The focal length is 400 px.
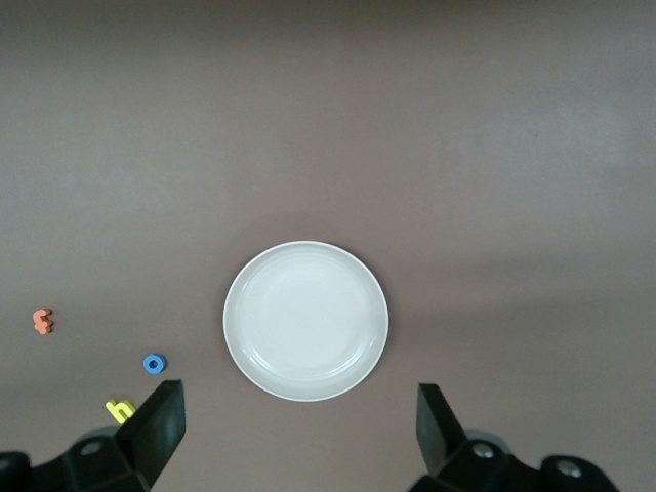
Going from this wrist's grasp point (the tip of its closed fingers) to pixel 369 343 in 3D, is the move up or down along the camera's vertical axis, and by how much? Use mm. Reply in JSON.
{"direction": "down", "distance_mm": 60}

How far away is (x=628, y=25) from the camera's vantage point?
46.6cm

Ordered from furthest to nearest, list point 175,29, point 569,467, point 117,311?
point 117,311 > point 175,29 > point 569,467

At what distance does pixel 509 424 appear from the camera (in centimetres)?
51.3

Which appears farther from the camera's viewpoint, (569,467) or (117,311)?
(117,311)

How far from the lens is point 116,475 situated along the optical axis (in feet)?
0.311

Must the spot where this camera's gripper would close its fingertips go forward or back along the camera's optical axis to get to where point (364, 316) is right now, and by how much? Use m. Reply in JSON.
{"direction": "forward", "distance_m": 0.329}

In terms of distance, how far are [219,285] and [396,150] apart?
0.897 feet

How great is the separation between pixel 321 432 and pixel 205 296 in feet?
0.759

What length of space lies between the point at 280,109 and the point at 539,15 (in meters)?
0.327

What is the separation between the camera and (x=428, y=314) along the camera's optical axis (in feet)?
1.636

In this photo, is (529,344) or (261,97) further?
(529,344)

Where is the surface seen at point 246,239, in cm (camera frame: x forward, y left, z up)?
(48.9, 10.4, 1.0)

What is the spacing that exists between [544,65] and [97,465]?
1.833 ft

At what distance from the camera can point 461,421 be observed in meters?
0.513

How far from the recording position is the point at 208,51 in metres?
0.466

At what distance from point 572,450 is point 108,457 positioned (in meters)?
0.597

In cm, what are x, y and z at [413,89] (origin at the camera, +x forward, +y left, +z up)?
(47.2, -9.9, 18.9)

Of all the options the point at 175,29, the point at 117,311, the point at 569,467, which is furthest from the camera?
the point at 117,311

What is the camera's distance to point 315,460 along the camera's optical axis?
0.520 meters

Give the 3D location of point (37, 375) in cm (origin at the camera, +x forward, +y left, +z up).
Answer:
(50.6, 37.8, -16.5)

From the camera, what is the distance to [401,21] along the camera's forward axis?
46.4cm

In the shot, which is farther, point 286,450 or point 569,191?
point 286,450

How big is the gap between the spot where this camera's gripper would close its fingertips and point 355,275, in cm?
32.5

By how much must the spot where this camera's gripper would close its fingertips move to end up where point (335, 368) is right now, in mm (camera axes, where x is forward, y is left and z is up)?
(338, -17, -93)

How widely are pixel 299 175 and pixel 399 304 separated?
20.2 centimetres

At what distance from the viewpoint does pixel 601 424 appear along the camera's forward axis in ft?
1.682
